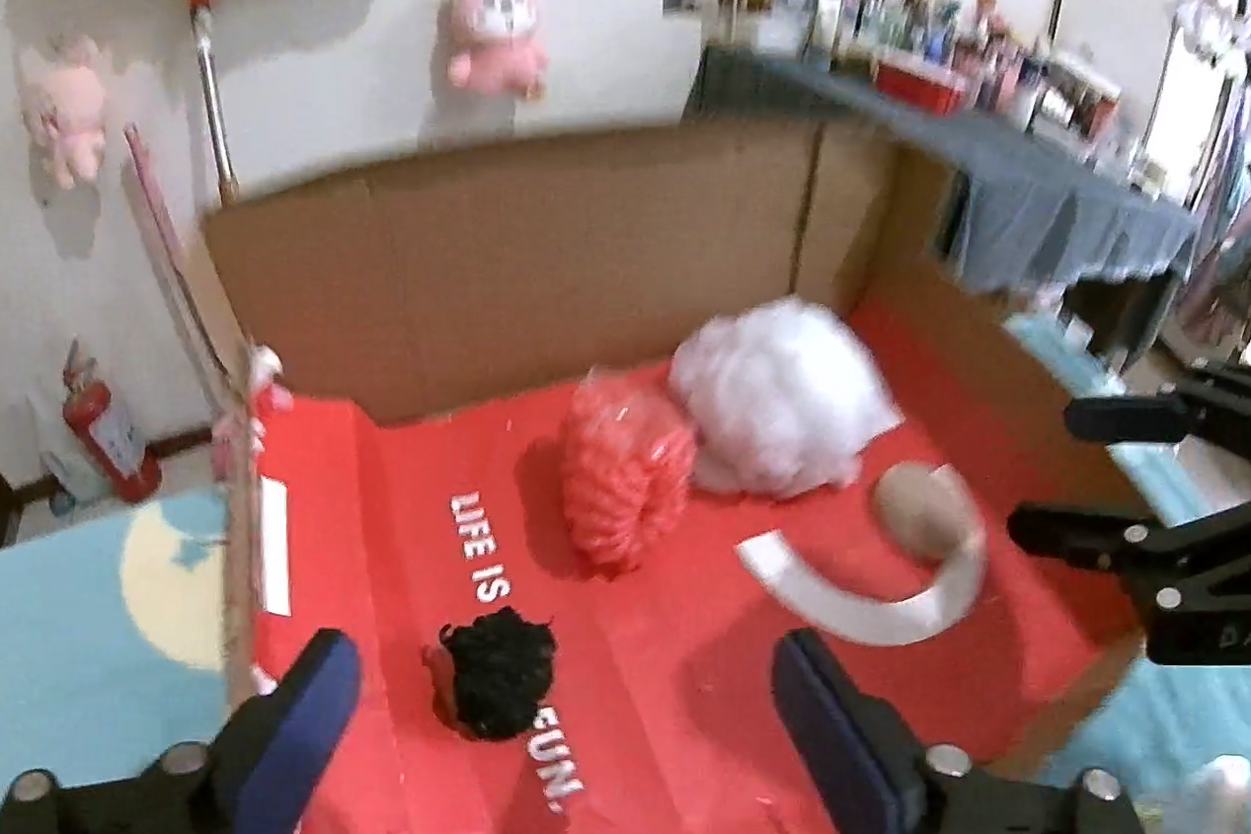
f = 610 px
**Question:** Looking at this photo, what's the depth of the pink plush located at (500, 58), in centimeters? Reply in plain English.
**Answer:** The camera sees the pink plush located at (500, 58) at a depth of 82.0 cm.

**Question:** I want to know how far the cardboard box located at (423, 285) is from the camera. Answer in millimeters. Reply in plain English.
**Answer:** Measured from the camera, the cardboard box located at (423, 285) is 247 mm away.

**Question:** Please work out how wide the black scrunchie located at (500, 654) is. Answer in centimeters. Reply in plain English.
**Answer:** The estimated width of the black scrunchie located at (500, 654) is 3.3 cm.

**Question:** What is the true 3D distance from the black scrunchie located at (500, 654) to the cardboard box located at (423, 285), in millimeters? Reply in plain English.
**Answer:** The real-world distance between the black scrunchie located at (500, 654) and the cardboard box located at (423, 285) is approximately 156 mm.

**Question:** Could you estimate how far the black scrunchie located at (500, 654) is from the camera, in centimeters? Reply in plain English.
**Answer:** The z-distance from the camera to the black scrunchie located at (500, 654) is 18.8 cm.

